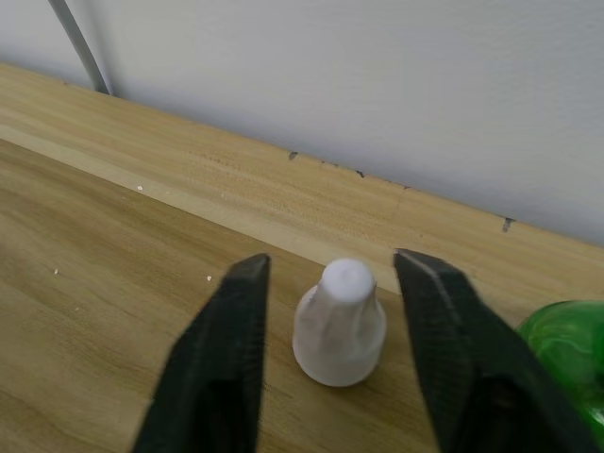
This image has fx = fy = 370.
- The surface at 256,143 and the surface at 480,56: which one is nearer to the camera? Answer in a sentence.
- Checking the surface at 256,143 against the surface at 480,56, the one with less depth is the surface at 480,56.
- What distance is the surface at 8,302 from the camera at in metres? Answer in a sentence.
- From the lens, the surface at 8,302 is about 0.134 m away.
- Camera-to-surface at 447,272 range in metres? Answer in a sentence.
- The surface at 447,272 sits 0.078 m from the camera.
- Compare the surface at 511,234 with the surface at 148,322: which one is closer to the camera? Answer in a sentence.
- Of the surface at 511,234 and the surface at 148,322, the shallower in depth is the surface at 148,322.
